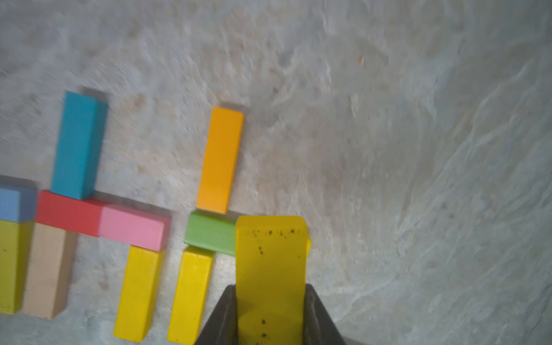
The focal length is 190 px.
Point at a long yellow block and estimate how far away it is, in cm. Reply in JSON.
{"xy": [144, 262], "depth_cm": 19.2}
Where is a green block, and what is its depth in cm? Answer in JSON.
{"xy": [210, 230], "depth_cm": 19.0}
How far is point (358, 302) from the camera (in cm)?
21.1
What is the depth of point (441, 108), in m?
0.198
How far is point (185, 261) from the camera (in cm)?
19.3
